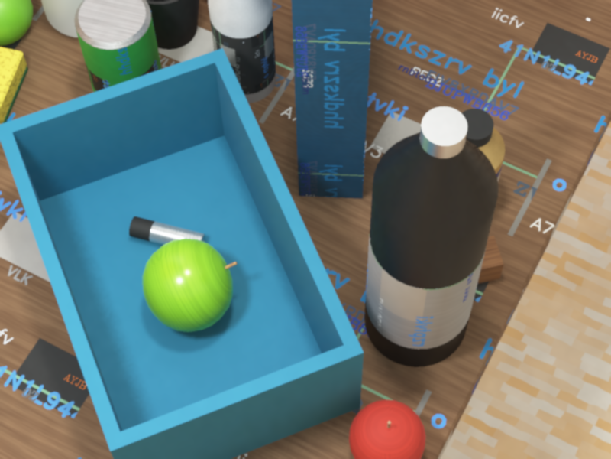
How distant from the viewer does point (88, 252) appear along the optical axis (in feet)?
3.826

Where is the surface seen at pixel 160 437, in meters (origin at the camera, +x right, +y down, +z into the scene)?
(-0.107, 0.153, 0.976)

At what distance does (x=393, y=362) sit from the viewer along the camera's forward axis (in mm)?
1118

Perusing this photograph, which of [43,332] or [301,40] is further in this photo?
[43,332]

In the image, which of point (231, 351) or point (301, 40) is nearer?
point (301, 40)

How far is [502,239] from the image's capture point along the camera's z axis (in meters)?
1.170

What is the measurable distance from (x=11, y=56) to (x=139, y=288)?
0.857 feet

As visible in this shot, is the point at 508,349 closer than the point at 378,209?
No

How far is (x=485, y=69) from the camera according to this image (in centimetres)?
125.4

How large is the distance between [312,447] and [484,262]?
21.4 cm

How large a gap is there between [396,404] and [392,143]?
274 mm

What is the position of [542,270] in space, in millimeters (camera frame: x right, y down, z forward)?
(341, 59, 1906)

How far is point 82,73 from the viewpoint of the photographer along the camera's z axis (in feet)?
4.127

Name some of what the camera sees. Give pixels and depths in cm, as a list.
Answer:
- bottle [427, 240]: 91.0 cm
- battery [160, 232]: 115.5 cm

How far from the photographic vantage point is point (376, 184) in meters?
0.925

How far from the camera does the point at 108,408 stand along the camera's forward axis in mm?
976

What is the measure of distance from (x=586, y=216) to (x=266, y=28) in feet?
3.024

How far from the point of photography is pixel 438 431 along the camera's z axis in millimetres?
1090
